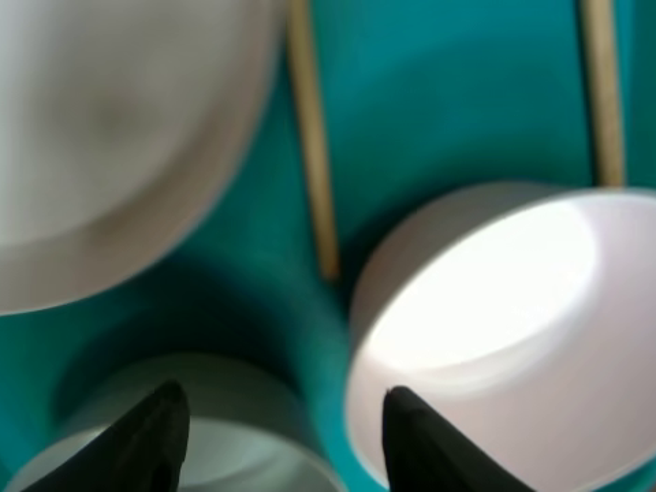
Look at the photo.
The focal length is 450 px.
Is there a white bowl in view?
yes
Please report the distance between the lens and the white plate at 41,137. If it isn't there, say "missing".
12.3 cm
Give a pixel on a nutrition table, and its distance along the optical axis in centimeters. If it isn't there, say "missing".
missing
